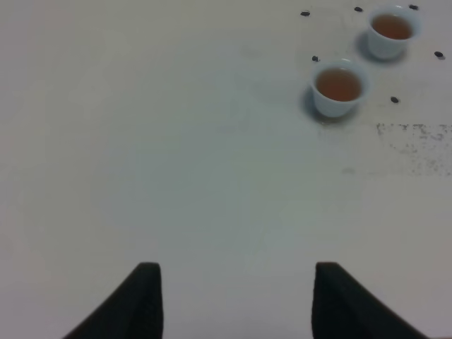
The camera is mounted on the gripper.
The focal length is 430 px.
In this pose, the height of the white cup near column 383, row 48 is 4.1 centimetres.
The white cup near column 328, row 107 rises 3.0 centimetres from the table.
